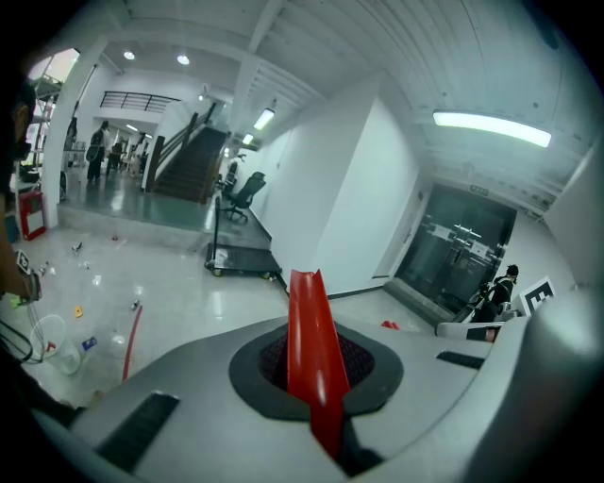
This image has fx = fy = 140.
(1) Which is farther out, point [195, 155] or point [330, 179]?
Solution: point [195, 155]
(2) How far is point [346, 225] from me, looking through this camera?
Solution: 1.59m
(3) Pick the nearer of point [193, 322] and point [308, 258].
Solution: point [193, 322]
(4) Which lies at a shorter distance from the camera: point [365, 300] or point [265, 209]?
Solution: point [365, 300]
